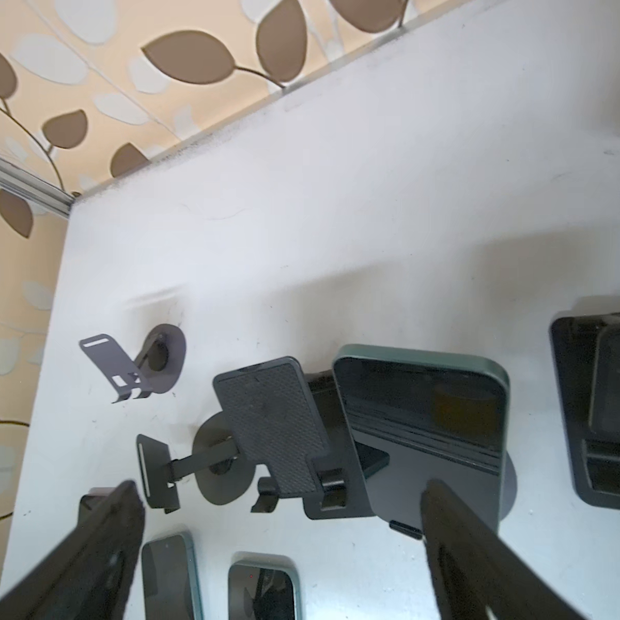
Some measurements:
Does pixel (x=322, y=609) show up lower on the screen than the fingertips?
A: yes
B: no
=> A
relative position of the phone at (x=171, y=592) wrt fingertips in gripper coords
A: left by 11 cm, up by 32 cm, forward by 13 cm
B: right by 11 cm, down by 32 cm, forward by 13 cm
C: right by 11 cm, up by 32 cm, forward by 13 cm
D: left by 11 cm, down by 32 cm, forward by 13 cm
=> D
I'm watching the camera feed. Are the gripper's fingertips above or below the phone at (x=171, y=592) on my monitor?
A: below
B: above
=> B
